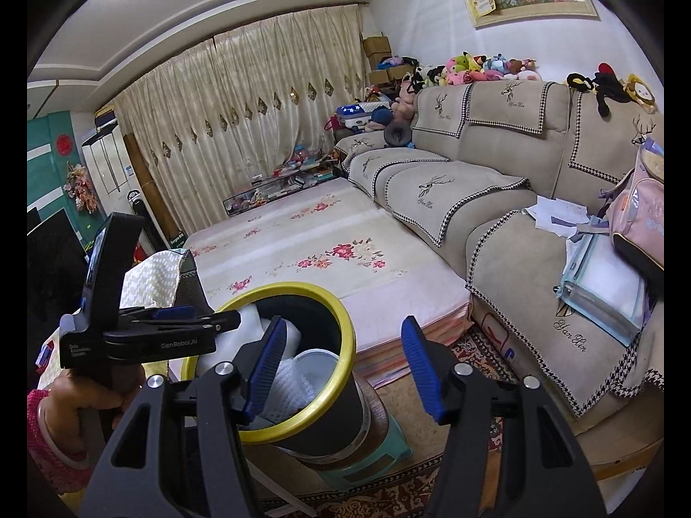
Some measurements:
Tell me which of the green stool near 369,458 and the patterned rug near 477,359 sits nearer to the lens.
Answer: The green stool is closer to the camera.
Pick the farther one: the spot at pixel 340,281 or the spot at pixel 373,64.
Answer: The spot at pixel 373,64 is more distant.
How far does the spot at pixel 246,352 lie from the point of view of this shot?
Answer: Looks like 3.5 inches.
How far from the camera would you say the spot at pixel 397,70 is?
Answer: Roughly 68.7 inches from the viewpoint.
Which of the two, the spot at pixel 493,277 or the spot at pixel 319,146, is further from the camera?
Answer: The spot at pixel 319,146 is deeper.
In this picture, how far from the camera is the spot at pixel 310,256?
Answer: Roughly 52.0 inches.
